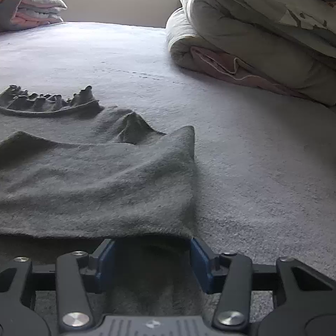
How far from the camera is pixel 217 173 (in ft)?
0.835

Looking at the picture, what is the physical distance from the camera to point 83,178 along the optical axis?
20.9 centimetres

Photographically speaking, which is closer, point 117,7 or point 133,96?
point 133,96

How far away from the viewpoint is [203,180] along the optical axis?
24.2 cm

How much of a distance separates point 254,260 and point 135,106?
262 mm

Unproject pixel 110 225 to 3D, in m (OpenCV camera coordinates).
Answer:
(-0.037, 0.037, 0.162)

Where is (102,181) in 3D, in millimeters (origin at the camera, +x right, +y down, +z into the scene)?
(-52, 11, 204)

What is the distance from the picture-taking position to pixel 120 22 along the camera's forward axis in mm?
2142

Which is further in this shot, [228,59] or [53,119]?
[228,59]

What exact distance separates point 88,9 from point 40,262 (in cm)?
256.5

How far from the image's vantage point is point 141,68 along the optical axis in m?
0.532

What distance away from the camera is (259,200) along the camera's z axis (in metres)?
0.231

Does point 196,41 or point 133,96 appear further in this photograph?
point 196,41

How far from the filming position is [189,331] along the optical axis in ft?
0.171

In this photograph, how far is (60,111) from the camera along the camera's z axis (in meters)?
0.300

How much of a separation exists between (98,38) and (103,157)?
0.788 metres

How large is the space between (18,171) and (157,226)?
0.444 ft
